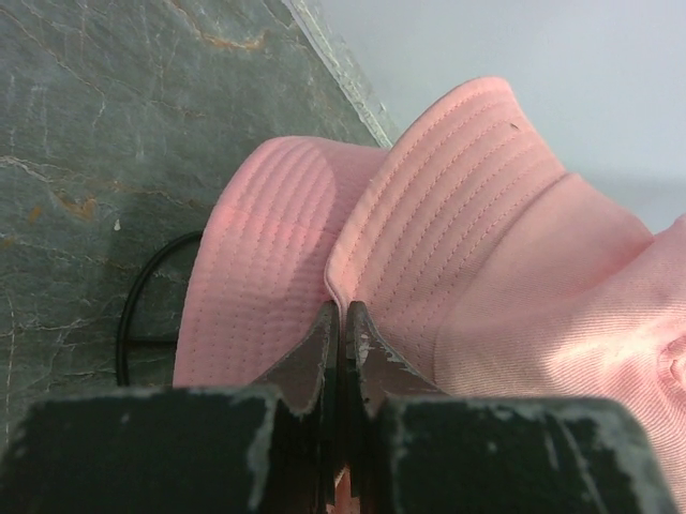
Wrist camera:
1. Along the viewing direction, how far away is point x=240, y=269?
About 15.3 centimeters
2. Camera-to-point x=36, y=60 range?
About 18.7 centimeters
3. Give me the range from the camera to point x=28, y=26.
About 18.6 centimeters
4. depth check: point x=80, y=229 beyond point x=146, y=118? (yes/no)
No
5. Distance, point x=240, y=269 to point x=146, y=118?
About 13.9 centimeters
6. From the viewpoint of this shot, is point x=558, y=233 under 8 centimeters away? (yes/no)
No
